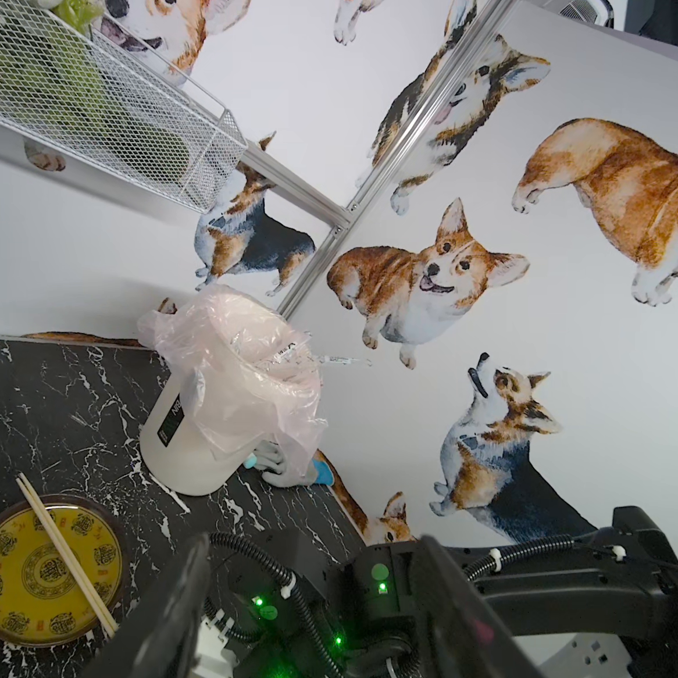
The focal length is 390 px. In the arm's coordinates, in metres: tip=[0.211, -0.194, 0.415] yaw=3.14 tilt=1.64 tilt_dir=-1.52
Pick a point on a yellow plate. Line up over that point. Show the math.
Yellow plate: at (29, 603)
Going straight down, the gripper lands: below the picture
Offset right in the picture: about -0.050 m
Offset up in the picture: about 0.190 m
Picture right, in the arm's axes = (cos(yaw), sin(yaw)) = (cos(3.14), sin(3.14)) = (-1.000, 0.002)
Picture up, in the arm's axes = (-sin(yaw), cos(yaw)) = (-0.002, -1.000)
Move = offset right * picture right + offset up * picture up = -0.050 * (-1.000, 0.002) + 0.190 * (-0.002, -1.000) = (0.050, -0.190) m
Goal = tip + move = (0.211, -0.194) + (0.050, -0.190) = (0.261, -0.384) m
Distance to move = sqrt(0.050^2 + (-0.190)^2) = 0.196 m
Lined up to begin with (within 0.02 m)? 0.196 >= 0.02, so no
